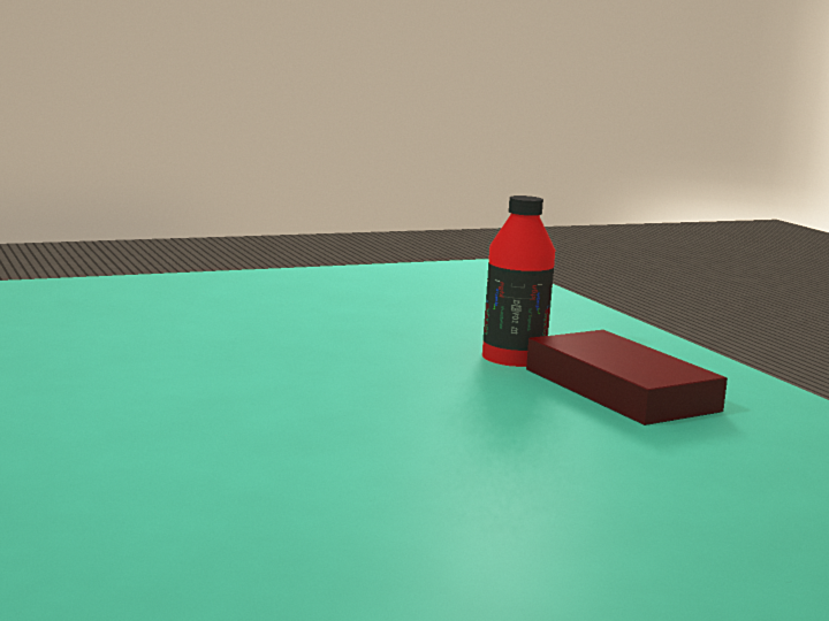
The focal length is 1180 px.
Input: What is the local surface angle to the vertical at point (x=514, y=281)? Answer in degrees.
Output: 0°.
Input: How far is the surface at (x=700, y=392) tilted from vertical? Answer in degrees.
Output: 0°.
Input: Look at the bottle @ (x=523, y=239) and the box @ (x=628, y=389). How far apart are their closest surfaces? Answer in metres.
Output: 0.008 metres.
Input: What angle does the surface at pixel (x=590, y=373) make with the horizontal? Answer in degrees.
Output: 90°.
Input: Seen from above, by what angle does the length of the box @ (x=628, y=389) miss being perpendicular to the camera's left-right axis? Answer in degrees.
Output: 32°.
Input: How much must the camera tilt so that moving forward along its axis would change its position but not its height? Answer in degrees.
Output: 14°.
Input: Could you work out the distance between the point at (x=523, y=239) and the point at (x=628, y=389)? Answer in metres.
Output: 0.177 metres.
